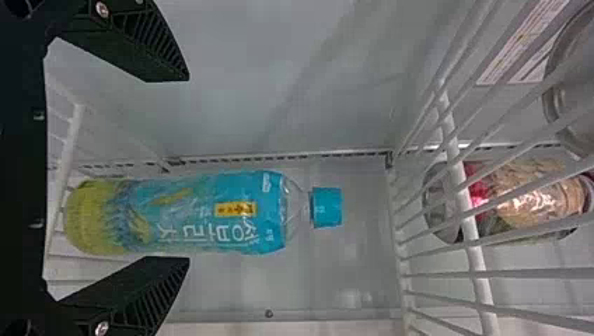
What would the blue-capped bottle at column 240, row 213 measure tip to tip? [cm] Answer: 20.0 cm.
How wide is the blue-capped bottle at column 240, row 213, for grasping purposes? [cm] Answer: 5.5 cm.
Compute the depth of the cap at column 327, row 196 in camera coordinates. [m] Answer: 0.230 m.
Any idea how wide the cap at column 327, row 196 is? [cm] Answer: 2.2 cm.
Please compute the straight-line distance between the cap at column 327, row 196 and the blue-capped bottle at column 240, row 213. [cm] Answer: 6.5 cm.
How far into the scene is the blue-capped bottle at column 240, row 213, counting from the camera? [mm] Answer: 213 mm.
